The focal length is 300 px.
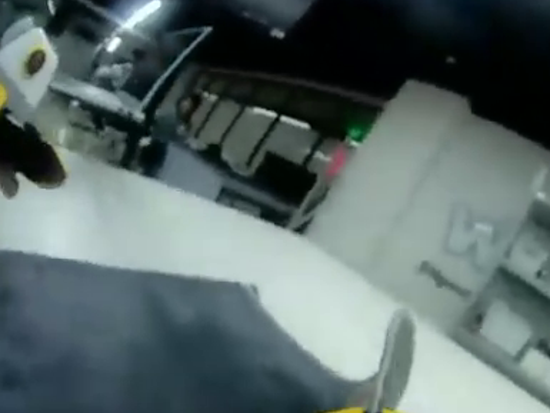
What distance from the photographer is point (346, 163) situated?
293.9 centimetres

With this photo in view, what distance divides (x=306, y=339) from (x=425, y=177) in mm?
2516

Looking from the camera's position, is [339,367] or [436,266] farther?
[436,266]

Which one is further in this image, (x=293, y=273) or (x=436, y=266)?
(x=436, y=266)

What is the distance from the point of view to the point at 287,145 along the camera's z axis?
422.7 centimetres

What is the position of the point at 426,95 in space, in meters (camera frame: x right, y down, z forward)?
(1.416, -1.200, 2.658)

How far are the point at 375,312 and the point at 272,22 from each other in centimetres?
72.2

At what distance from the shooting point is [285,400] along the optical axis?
0.21 m

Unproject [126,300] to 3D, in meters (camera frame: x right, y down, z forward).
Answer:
(-0.139, 0.074, 0.242)

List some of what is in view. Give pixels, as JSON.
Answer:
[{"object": "towel", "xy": [392, 346]}]

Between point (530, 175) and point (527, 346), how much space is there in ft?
4.89

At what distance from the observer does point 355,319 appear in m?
0.52

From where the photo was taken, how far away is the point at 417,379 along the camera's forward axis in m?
0.37

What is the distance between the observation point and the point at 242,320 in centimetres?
31.2

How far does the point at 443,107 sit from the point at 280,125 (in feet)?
7.90

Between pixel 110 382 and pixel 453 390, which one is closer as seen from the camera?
pixel 110 382

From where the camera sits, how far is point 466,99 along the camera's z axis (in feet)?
8.02

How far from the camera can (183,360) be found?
0.681 feet
